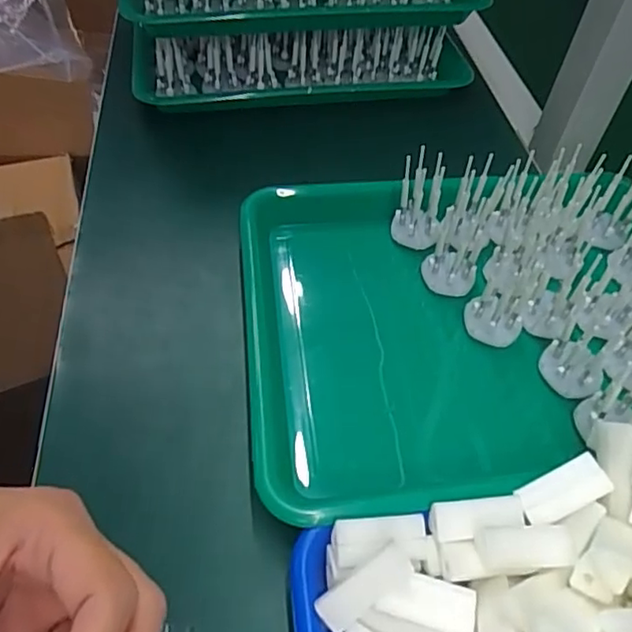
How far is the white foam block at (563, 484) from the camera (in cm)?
29.5
